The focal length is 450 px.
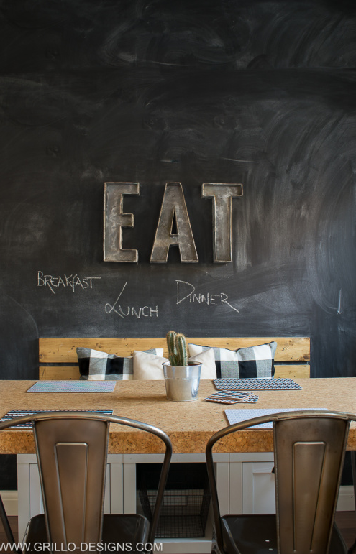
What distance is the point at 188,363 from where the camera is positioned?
1598 millimetres

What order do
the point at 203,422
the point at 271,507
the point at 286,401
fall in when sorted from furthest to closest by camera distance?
the point at 271,507, the point at 286,401, the point at 203,422

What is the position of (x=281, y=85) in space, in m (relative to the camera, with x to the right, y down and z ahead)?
(0.69, -1.28, 3.01)

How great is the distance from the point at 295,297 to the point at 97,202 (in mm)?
1438

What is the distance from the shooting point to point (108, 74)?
2.98 metres

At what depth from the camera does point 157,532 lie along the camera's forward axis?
206 centimetres

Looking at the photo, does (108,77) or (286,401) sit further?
(108,77)

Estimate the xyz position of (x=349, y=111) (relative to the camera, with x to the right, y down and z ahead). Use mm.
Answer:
(1144, -1106, 3009)

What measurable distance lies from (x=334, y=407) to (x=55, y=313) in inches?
77.1

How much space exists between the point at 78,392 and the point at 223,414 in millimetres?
594

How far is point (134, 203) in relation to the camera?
9.66ft

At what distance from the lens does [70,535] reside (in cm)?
104

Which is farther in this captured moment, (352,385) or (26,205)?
(26,205)

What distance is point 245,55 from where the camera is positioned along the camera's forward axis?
301 cm

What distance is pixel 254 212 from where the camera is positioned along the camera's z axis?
9.78ft

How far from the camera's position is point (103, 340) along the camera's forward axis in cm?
288

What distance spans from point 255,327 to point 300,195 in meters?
0.92

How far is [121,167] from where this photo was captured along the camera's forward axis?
295cm

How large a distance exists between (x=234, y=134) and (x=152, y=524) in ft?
8.09

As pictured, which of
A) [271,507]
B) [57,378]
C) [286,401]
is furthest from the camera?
[57,378]

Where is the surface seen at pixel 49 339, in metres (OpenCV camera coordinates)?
(-0.82, 0.40, 2.86)

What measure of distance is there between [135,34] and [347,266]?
208 cm

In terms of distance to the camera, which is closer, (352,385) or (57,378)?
(352,385)
